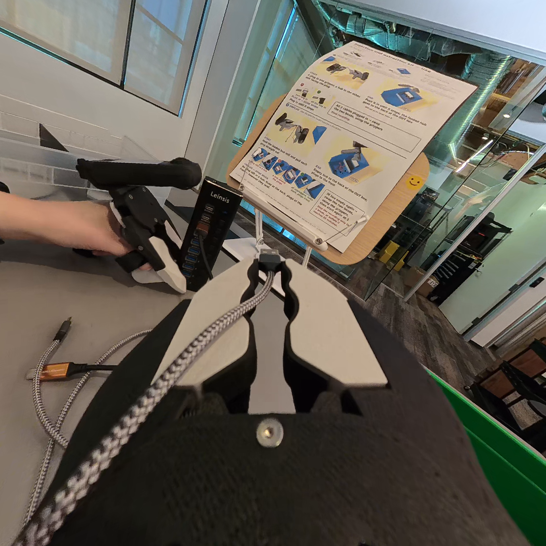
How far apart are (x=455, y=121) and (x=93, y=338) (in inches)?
226.31

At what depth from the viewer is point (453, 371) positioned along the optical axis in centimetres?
231.6

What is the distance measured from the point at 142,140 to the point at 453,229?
17.352 ft

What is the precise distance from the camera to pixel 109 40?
83.33 inches

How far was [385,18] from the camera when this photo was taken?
217.2 centimetres

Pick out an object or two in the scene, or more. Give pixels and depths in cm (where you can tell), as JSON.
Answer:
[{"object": "braided cable", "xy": [189, 348]}, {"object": "grey table", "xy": [88, 295], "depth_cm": 26.7}, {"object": "tall black hub", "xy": [211, 230], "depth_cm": 30.8}]

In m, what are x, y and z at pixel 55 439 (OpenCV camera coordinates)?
(-0.151, 0.116, 0.159)

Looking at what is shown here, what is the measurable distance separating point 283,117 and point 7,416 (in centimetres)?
55.2

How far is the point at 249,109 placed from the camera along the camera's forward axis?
384.0 centimetres

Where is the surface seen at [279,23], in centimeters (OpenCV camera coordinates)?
(9.3, -364.2, 334.7)

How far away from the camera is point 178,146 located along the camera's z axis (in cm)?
320.4

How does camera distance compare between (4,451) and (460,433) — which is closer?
(460,433)

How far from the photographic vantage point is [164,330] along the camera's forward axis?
8.1cm

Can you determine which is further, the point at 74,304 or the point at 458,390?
the point at 458,390

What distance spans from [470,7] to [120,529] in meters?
3.24

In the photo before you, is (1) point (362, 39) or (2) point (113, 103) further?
(1) point (362, 39)

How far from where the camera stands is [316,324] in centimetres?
8.3

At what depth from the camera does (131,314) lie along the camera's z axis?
0.895 ft
